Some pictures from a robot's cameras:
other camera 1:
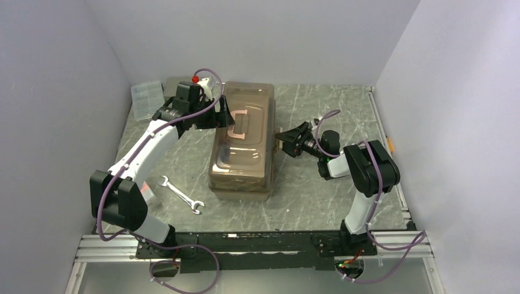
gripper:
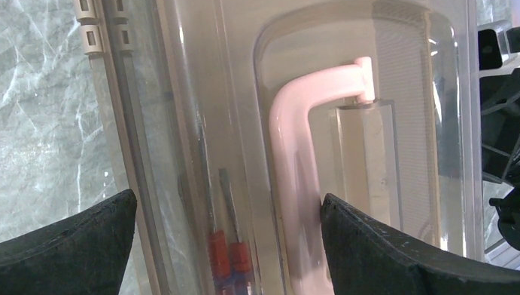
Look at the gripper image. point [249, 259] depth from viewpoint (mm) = 153
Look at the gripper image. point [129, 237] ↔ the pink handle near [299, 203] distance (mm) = 75
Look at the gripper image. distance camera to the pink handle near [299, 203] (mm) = 145
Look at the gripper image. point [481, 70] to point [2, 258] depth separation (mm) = 275
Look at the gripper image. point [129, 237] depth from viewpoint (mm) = 133
